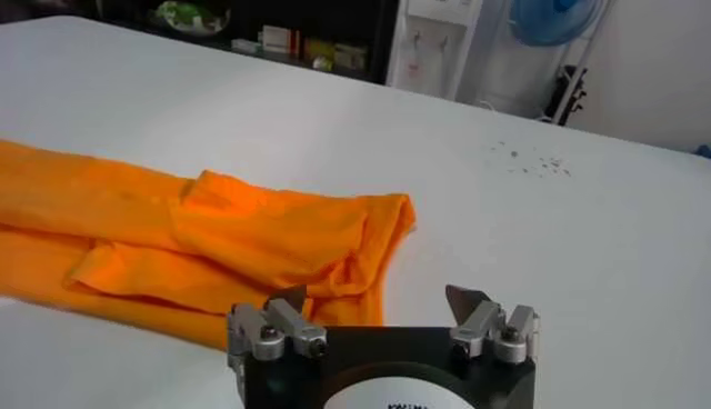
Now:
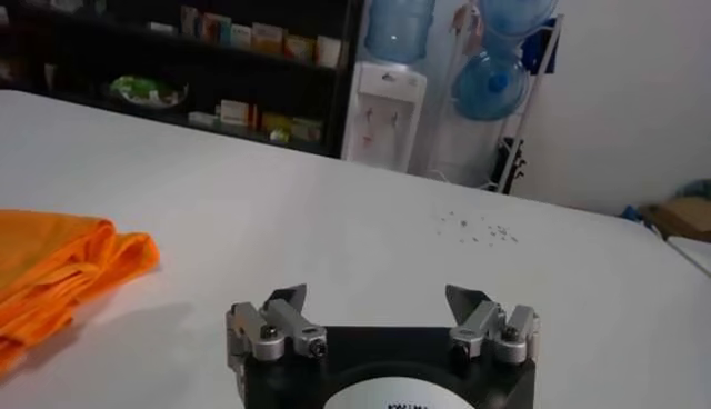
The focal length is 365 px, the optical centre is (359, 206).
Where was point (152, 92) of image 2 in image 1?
[196, 18]
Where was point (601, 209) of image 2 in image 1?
[668, 148]
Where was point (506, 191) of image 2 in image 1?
[561, 124]
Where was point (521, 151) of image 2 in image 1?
[583, 82]
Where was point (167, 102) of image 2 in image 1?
[210, 29]
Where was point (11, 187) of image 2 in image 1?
[86, 109]
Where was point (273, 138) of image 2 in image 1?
[316, 66]
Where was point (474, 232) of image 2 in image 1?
[525, 164]
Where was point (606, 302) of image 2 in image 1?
[659, 238]
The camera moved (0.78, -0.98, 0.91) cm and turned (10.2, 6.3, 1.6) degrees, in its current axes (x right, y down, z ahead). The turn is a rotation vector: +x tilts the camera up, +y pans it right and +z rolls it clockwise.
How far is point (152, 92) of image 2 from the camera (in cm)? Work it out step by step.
Same point in image 1: (196, 18)
Lens distortion: small
With the camera's turn undone = (196, 18) rotated by (-10.2, -6.3, -1.6) degrees = (155, 91)
Parallax in x = 155 − 152 = 3 px, too small to triangulate
Depth ≈ 171.8 cm
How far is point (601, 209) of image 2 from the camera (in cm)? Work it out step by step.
Same point in image 1: (668, 148)
Lens distortion: small
With the camera's turn undone = (668, 148) rotated by (-10.2, -6.3, -1.6) degrees = (601, 208)
Parallax in y = 208 − 209 = -1 px, too small to triangulate
Depth ≈ 198.3 cm
